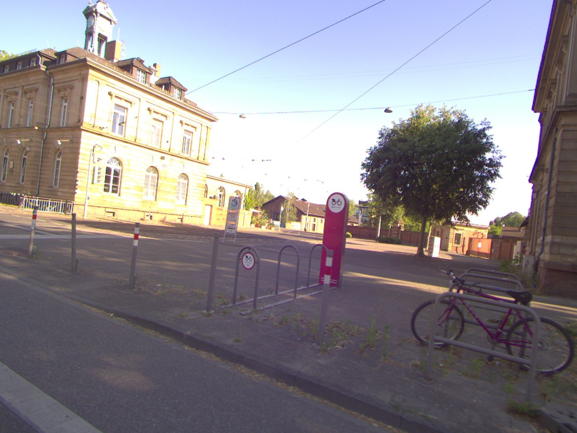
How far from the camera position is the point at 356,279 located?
30.6 ft

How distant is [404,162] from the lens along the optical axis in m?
20.4

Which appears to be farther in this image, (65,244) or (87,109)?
(87,109)

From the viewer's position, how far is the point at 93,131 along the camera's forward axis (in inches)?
1013

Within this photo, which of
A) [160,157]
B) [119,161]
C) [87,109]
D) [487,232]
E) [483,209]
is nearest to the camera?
[483,209]

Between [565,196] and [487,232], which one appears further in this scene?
[487,232]

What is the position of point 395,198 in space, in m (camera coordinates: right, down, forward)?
(6.83, -1.11, 22.64)

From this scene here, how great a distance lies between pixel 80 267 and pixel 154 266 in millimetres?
1521

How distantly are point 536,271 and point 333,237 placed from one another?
8.10 metres

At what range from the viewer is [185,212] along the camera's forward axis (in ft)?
110

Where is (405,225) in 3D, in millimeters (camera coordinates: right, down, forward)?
(21047, 1655, 63591)

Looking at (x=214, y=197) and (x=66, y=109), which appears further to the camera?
(x=214, y=197)

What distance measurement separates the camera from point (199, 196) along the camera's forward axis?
115ft

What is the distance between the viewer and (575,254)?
10.0 m

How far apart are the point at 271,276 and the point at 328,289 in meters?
1.55

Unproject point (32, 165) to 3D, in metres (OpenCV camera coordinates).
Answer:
(-19.40, -3.74, 27.60)

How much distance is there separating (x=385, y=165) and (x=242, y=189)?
2920 centimetres

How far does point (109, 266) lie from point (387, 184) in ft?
53.9

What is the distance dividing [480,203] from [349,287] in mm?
15472

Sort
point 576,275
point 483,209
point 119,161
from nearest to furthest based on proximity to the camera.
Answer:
point 576,275 < point 483,209 < point 119,161

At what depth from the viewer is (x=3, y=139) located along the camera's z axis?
3027 centimetres

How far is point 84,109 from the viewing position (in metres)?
25.3

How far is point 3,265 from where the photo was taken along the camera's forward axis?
6.98 meters
